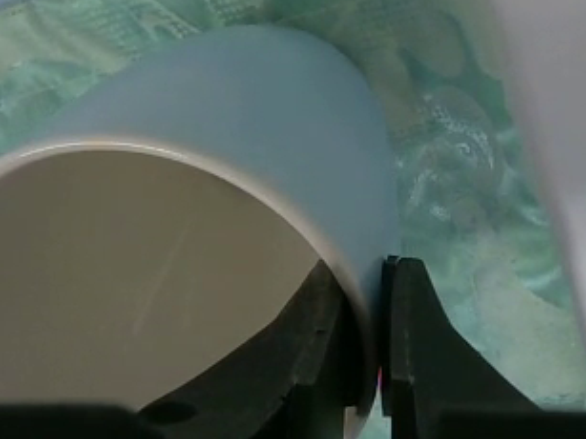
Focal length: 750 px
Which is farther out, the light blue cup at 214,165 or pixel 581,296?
Pixel 581,296
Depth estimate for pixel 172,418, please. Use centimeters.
7.5 centimeters
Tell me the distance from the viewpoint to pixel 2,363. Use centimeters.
15.7 centimeters
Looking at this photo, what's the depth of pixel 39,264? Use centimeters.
16.4 centimeters
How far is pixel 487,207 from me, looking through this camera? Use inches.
8.6 inches
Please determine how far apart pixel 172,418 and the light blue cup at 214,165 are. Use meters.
0.052 meters
